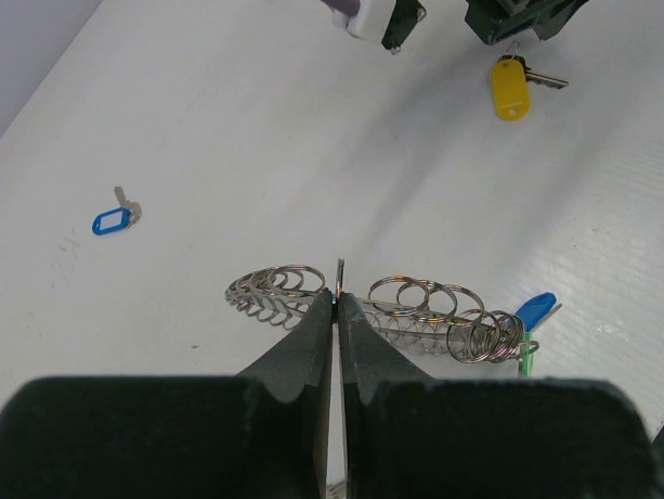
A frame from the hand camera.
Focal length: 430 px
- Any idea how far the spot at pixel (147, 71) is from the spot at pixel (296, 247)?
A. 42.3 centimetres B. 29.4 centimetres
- B
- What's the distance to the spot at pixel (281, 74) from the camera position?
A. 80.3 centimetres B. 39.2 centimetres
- B
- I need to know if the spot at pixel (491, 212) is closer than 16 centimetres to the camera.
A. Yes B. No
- B
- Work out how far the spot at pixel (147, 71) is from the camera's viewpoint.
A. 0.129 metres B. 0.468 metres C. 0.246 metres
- B
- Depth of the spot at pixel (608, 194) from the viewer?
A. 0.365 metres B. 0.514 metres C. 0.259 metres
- C
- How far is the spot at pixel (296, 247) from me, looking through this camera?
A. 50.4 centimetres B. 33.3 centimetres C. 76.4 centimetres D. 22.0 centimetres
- B
